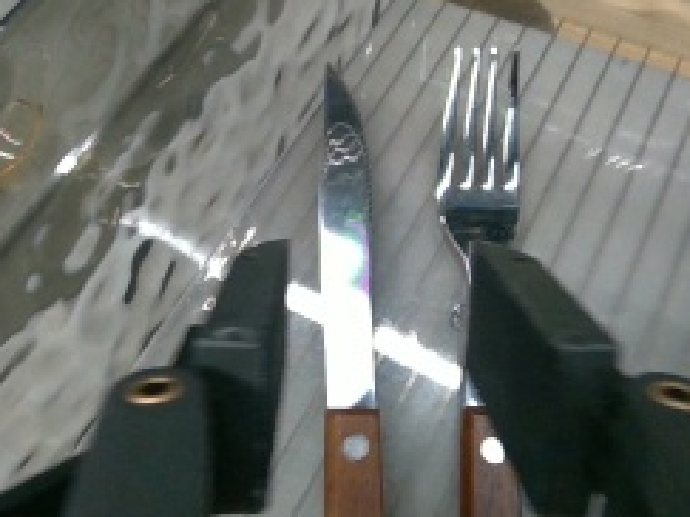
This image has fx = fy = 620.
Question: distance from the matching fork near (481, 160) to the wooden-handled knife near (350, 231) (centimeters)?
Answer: Approximately 5.0 centimetres.

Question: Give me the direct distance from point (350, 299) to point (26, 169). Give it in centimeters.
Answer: Approximately 9.1 centimetres.

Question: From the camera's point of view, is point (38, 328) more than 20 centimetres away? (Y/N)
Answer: N.

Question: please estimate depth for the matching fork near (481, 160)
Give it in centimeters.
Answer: Approximately 19.5 centimetres.

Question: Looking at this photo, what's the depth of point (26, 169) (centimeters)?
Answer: Approximately 15.4 centimetres.

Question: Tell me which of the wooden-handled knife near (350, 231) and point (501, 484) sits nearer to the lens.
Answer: Point (501, 484).

